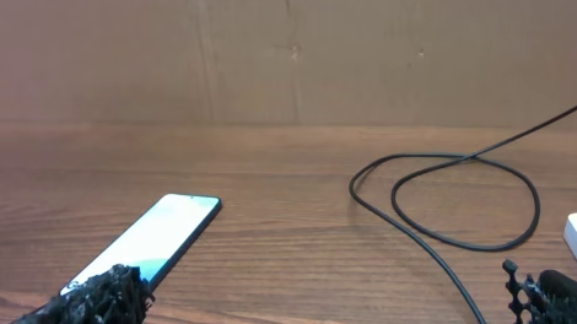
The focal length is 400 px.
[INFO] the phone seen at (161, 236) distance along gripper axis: 24.5 centimeters
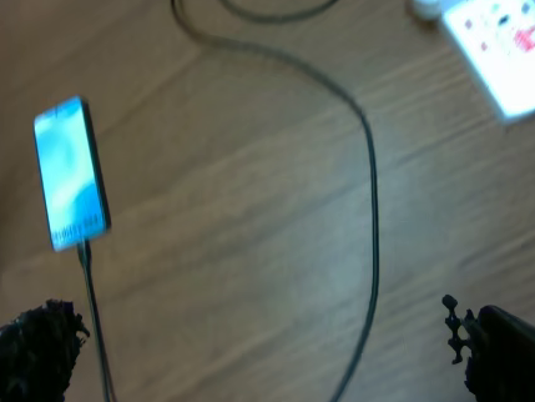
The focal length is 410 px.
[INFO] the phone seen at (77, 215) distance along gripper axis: 29.8 centimeters
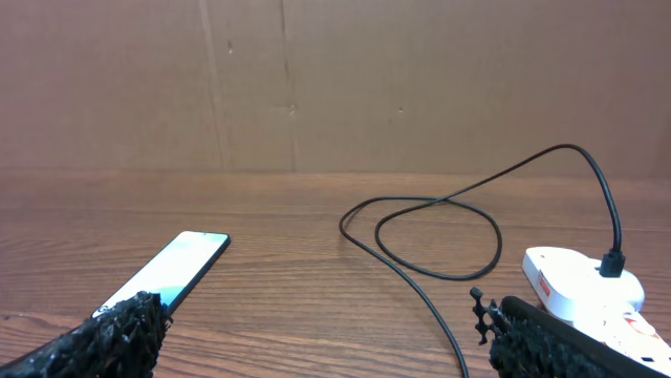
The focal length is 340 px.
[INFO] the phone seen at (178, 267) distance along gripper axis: 24.5 centimeters
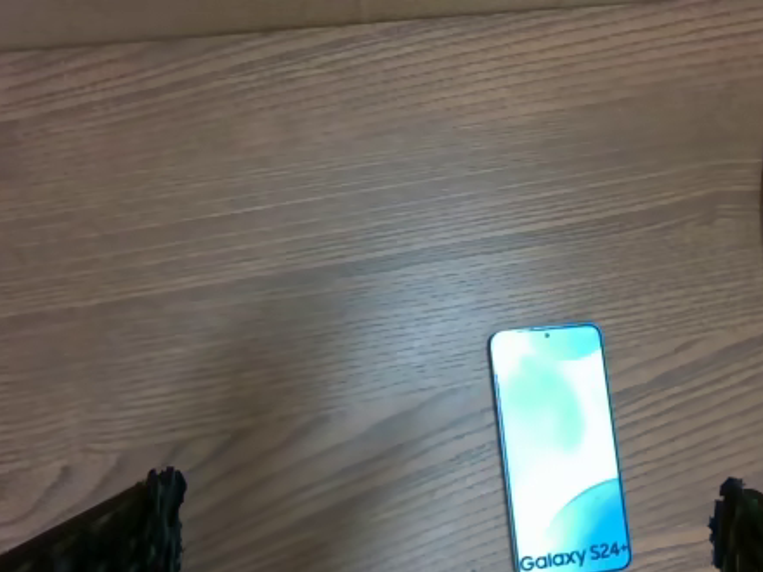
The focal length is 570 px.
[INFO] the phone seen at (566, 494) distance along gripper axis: 19.7 centimeters
